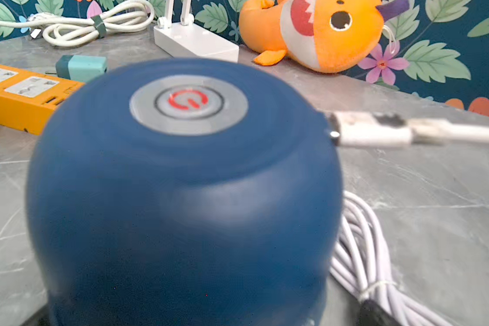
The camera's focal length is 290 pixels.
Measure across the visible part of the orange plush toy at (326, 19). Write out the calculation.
Actual span ≈ 20.3 cm
Endpoints: (241, 9), (382, 27)
Span in the image = √((382 − 241)² + (27 − 9)²) = 142 px
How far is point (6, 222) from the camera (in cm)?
18.6
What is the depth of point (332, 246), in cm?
7.2
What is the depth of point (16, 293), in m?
0.15
